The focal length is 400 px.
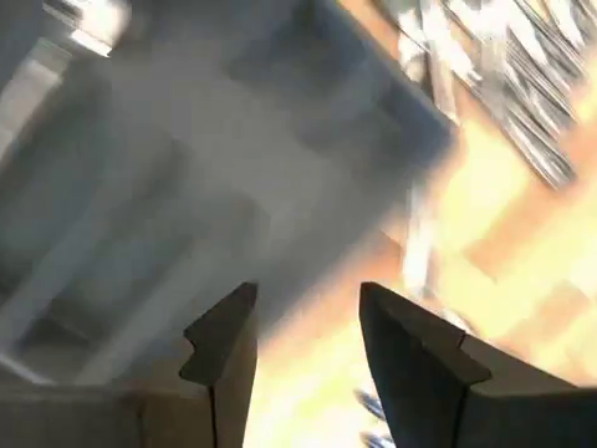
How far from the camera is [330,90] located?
9.48 inches

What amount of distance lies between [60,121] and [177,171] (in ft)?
0.239

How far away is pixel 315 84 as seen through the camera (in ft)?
0.783

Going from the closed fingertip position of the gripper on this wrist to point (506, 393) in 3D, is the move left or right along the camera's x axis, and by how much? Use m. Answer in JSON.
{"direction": "right", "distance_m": 0.023}

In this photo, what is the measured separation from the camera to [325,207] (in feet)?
0.872

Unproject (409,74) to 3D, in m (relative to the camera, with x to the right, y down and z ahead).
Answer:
(0.066, -0.089, 0.244)

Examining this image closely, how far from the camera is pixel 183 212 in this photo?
25.6 cm

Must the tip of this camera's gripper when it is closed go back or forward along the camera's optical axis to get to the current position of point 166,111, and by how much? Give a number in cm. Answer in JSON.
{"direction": "forward", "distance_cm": 12.4}

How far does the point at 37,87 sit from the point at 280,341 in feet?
0.746

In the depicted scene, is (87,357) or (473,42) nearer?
(473,42)

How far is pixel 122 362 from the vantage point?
28.2 centimetres

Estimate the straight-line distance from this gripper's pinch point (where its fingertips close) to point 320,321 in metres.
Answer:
0.193

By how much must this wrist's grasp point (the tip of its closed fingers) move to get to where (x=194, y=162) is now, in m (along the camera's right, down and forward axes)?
(-0.068, -0.058, 0.136)

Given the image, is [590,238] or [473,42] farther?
[590,238]

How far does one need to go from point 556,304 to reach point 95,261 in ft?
1.098

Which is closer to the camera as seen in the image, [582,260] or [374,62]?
[374,62]

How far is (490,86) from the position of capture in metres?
0.251

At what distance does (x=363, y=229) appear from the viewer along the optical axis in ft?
0.900

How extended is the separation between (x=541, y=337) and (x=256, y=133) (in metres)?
0.269

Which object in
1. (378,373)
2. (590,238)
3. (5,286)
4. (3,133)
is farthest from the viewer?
(590,238)

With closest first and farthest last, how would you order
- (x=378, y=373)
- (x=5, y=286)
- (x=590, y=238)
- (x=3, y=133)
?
(x=378, y=373) → (x=3, y=133) → (x=5, y=286) → (x=590, y=238)

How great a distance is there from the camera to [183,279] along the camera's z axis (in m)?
0.272

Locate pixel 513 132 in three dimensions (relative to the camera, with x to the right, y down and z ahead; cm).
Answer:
(13.5, -5.8, 26.2)

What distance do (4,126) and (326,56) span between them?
0.193 metres

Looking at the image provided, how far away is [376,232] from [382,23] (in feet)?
0.419

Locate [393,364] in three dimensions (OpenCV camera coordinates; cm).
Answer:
(2.0, 2.9, 8.4)

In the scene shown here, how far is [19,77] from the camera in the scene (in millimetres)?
216
